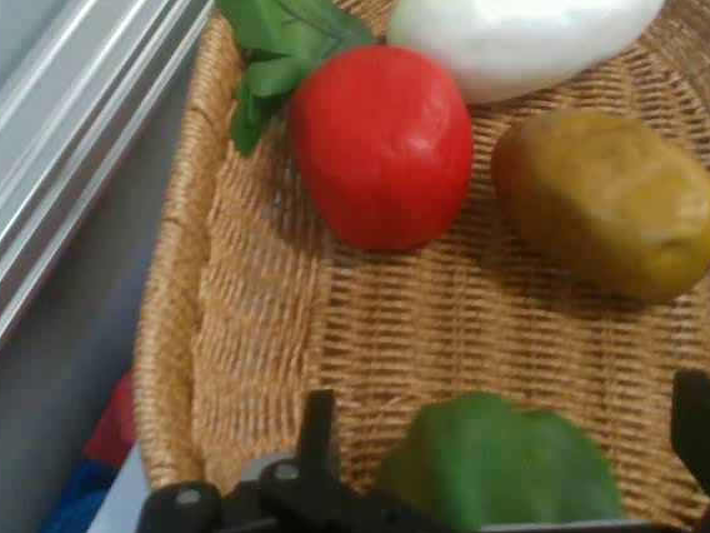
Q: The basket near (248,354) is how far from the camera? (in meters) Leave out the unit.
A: 0.290
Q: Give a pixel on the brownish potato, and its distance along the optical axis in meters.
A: (611,200), 0.261 meters
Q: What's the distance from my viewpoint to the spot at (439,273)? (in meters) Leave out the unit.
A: 0.310
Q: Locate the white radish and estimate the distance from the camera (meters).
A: (524,23), 0.302 meters
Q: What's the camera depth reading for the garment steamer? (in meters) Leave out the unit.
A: Not found
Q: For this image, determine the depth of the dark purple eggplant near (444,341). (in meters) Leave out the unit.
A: Not visible
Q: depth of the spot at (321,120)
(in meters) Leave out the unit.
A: 0.278
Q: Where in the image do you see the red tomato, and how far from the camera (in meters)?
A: (384,143), 0.269 meters
